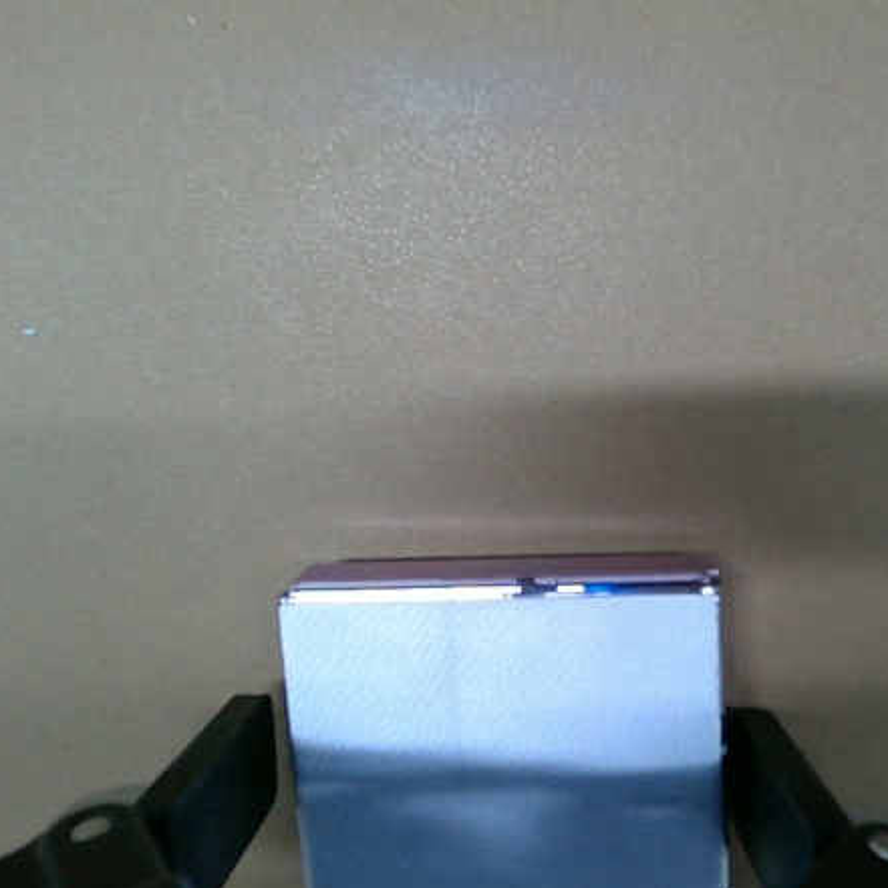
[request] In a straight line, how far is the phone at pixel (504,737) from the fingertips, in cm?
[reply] 3.4 cm.
